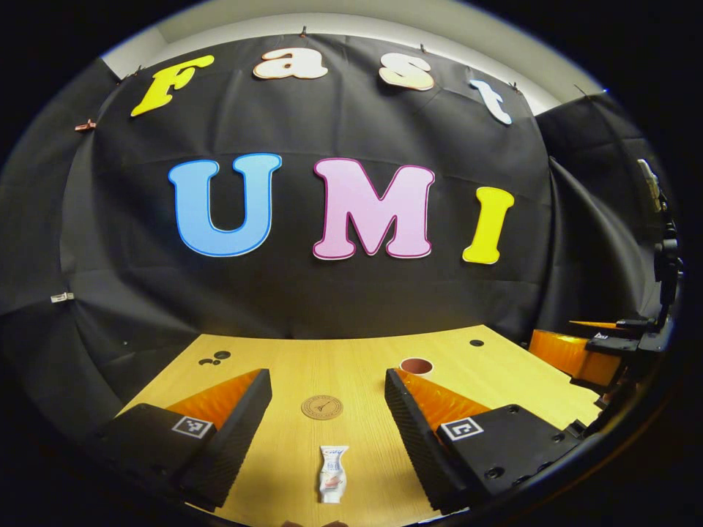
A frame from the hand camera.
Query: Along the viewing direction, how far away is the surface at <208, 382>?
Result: About 423 millimetres
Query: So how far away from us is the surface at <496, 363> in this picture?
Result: About 565 millimetres
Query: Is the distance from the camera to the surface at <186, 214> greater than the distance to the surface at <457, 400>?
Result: Yep
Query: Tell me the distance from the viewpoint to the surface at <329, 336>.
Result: About 745 millimetres
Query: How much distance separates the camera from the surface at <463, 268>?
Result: About 731 millimetres
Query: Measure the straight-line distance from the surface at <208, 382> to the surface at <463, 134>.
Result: About 1114 millimetres
